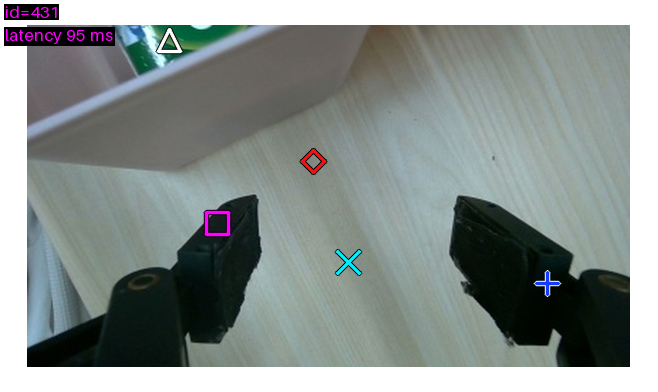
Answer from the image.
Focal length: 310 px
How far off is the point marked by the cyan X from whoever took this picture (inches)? 8.5 in
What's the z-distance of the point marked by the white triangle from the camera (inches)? 5.1 in
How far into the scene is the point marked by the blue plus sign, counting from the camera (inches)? 2.6 in
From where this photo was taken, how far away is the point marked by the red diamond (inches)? 8.4 in
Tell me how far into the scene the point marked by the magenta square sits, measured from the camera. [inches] 3.2 in
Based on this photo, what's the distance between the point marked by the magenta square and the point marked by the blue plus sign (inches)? 3.1 in
